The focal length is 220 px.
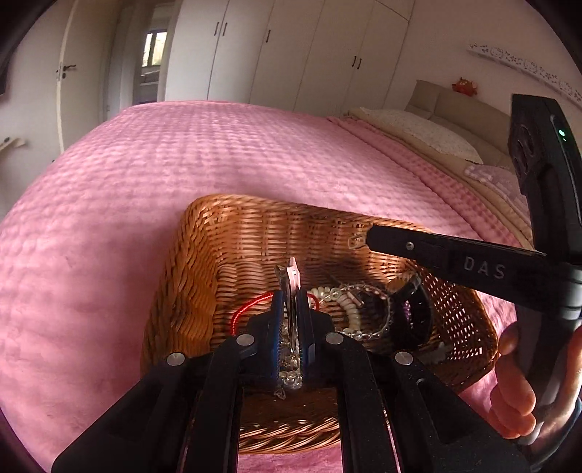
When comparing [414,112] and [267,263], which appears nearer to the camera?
[267,263]

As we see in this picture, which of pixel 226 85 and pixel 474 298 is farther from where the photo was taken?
pixel 226 85

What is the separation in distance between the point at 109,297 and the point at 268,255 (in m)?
0.16

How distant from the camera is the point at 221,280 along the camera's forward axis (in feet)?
0.61

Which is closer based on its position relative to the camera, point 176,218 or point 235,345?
point 235,345

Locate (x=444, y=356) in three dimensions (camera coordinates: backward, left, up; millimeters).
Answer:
(-163, -155, -117)

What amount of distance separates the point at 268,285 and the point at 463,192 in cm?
84.0

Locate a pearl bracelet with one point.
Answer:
(349, 302)

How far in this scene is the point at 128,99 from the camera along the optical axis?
2.20 meters

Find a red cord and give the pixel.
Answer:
(246, 307)

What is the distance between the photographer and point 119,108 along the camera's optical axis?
86.17 inches

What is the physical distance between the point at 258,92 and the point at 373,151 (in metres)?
1.30

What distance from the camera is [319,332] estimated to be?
8.4 cm

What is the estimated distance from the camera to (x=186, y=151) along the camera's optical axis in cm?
38.6

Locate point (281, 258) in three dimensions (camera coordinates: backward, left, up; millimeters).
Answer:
(-222, 9, -18)

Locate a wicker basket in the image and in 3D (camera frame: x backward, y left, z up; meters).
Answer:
(204, 255), at (-0.171, 0.070, -0.012)

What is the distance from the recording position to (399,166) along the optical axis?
742 millimetres

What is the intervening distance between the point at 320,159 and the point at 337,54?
176.2 centimetres

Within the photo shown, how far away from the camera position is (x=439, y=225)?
0.43 metres

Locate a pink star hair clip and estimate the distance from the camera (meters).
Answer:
[293,273], 0.123 meters

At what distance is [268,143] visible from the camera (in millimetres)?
521
